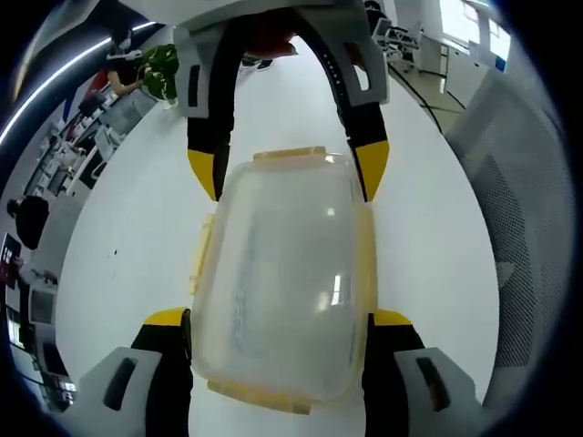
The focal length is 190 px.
Quick check: how far is the surface at x=137, y=252 from the white table at pixel x=137, y=237? Reply in plain English.
Just about 3 cm.
how far away is the surface at x=443, y=262 from the surface at x=371, y=195
Reply in plain English.
Around 12 cm, point to point.
Say the depth of the white table at pixel x=137, y=237. Reply in plain English.
Close to 27 cm.
Next, the distance between the surface at x=146, y=158 and the surface at x=236, y=157. Reply in plain English.
The distance is about 37 cm.
please estimate depth for the surface at x=137, y=252
Reply in plain English.
The camera is 26 cm from the surface at x=137, y=252.
Report the depth value at the surface at x=236, y=157. Reply in plain English.
29 cm from the camera.
